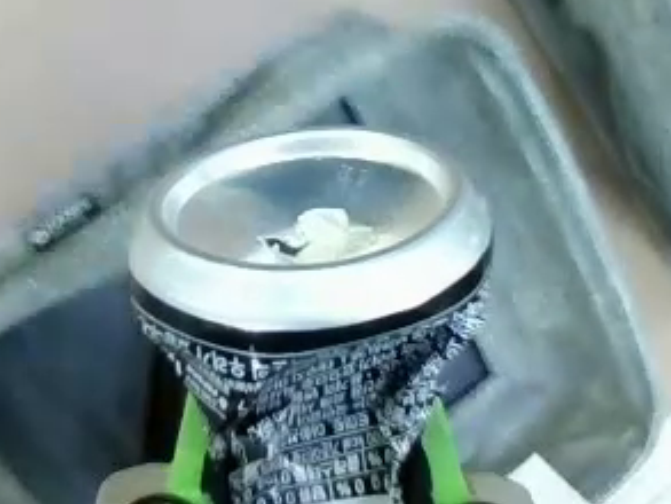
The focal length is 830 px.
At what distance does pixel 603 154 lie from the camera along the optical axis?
0.412m

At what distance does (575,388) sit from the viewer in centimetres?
38.4

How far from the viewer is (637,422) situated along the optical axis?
0.348 meters

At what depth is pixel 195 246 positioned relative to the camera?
12.1cm

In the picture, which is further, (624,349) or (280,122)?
(624,349)

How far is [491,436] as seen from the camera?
0.397m

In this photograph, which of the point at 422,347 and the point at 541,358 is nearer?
the point at 422,347

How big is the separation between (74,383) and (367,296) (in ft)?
0.892

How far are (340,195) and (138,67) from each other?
9.42 inches

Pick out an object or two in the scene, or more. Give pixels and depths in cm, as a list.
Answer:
- crushed silvery can [314,353]: 11.0 cm

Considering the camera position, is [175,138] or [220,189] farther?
[175,138]

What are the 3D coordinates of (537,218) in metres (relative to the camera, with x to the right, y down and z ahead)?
(0.082, -0.013, 0.331)

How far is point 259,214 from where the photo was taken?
0.128 meters

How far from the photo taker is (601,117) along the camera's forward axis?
386 millimetres

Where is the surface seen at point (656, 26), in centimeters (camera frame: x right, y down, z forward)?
(12.5, -8.5, 29.7)

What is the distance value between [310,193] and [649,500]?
590 mm

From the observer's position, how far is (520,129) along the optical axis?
296 millimetres

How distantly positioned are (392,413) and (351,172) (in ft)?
0.125
